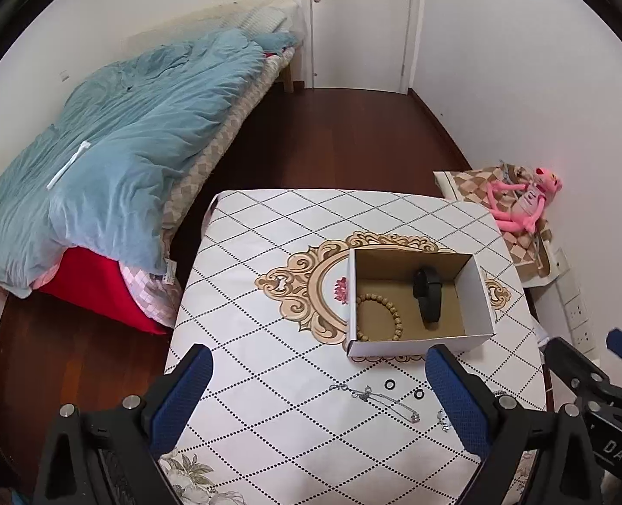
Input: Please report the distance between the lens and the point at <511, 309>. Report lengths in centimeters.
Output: 34.0 centimeters
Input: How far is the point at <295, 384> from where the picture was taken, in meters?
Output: 0.299 meters
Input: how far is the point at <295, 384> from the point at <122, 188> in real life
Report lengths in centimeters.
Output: 41.9 centimeters
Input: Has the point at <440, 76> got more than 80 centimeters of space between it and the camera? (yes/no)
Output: Yes
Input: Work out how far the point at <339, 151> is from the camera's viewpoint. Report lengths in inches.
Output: 55.2 inches
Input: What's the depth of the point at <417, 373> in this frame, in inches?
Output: 11.8 inches
